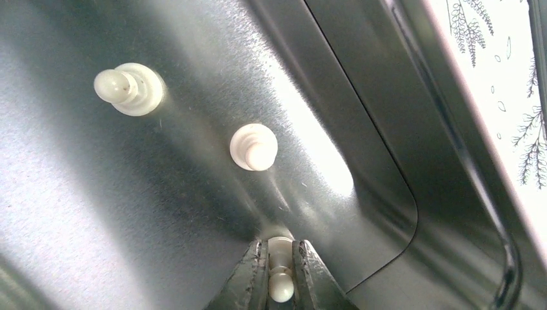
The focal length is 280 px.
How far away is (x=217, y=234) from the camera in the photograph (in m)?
0.103

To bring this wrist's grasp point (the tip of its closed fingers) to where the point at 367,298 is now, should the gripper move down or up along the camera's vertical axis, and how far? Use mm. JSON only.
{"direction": "down", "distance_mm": 26}

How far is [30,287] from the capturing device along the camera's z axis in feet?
0.316

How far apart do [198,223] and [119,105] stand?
47 millimetres

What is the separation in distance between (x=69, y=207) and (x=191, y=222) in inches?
1.59

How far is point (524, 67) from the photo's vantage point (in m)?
0.118

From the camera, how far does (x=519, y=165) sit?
4.97 inches

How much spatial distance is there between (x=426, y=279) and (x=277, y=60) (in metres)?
0.108

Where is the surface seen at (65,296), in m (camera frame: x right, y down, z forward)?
(-0.075, 0.051, 0.099)

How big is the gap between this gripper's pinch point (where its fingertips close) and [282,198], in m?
0.021

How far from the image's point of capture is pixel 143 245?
0.326ft

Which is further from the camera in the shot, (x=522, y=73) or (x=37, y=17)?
(x=522, y=73)

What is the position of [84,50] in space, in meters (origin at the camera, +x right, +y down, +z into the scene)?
(-0.060, -0.033, 0.086)

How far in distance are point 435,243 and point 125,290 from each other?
12.3 cm

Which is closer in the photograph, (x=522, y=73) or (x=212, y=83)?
(x=212, y=83)

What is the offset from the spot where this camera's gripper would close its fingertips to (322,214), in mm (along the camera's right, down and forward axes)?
(17, -11, 15)

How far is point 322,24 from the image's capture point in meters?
0.098

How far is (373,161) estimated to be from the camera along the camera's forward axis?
110 mm

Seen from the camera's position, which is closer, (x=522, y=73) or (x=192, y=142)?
(x=192, y=142)

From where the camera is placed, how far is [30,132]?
0.088m

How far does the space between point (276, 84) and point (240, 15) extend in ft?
0.084

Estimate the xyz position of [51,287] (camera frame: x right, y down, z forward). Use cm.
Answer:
(-7.9, 4.7, 9.8)

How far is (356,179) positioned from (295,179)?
2.5 cm

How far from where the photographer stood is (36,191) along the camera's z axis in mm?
91

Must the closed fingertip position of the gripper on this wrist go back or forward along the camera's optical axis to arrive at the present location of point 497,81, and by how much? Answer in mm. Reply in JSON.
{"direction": "forward", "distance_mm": 22}
